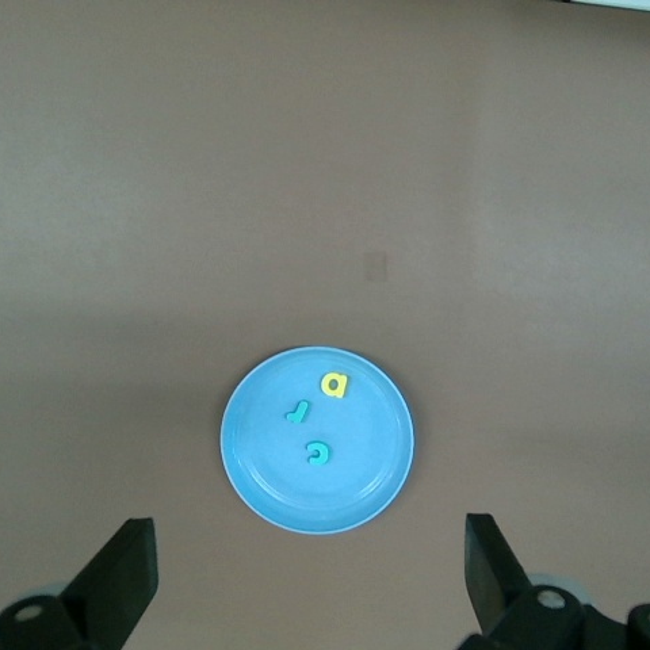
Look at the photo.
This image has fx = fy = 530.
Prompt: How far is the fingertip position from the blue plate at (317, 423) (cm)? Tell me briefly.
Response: I'd put it at 39.3 centimetres.

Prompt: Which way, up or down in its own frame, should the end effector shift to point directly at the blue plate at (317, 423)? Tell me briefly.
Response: It's down in the gripper's frame.

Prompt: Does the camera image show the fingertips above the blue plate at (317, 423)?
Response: No.

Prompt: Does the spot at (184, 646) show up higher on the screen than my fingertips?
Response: No.

